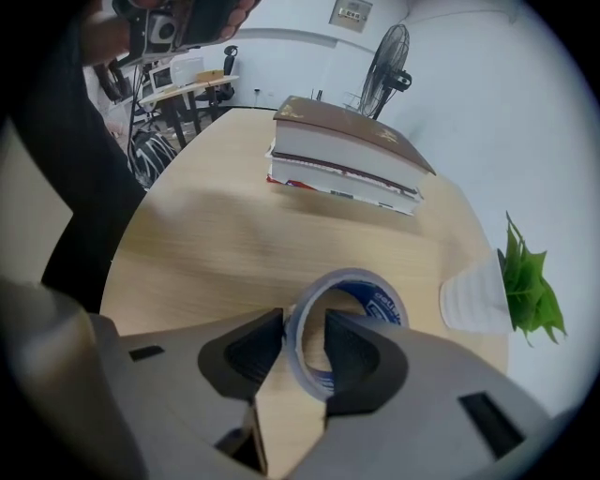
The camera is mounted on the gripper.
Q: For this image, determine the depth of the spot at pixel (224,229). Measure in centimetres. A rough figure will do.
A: 14 centimetres
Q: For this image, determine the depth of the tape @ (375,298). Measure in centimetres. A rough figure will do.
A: 12 centimetres
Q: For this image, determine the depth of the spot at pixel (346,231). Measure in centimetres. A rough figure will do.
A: 18 centimetres
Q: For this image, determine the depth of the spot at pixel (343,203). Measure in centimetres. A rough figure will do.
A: 20 centimetres
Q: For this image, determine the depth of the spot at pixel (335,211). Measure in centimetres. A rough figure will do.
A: 19 centimetres
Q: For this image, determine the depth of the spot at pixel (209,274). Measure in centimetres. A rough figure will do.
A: 12 centimetres
